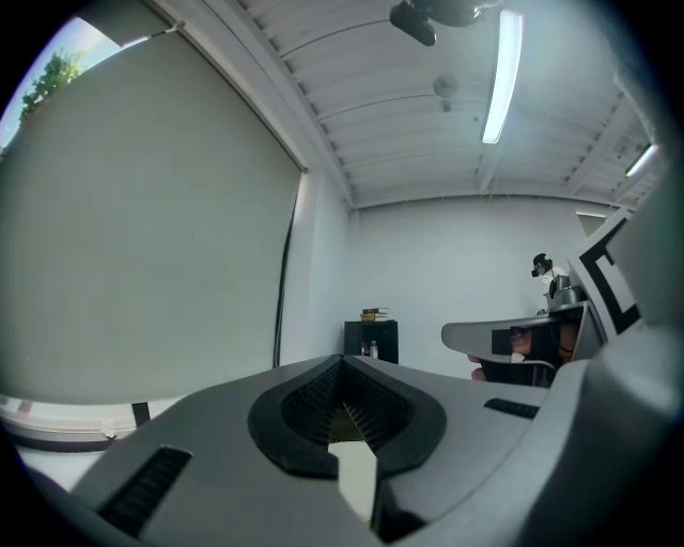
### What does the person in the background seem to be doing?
They seem to be sitting at a desk or table wearing a dark headset or visor, but the exact task isn't clear.

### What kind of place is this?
Indoor room with white walls

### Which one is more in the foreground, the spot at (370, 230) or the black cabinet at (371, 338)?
the black cabinet at (371, 338)

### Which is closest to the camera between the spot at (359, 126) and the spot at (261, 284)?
the spot at (261, 284)

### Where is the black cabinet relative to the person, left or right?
The black cabinet is to the left of the person.

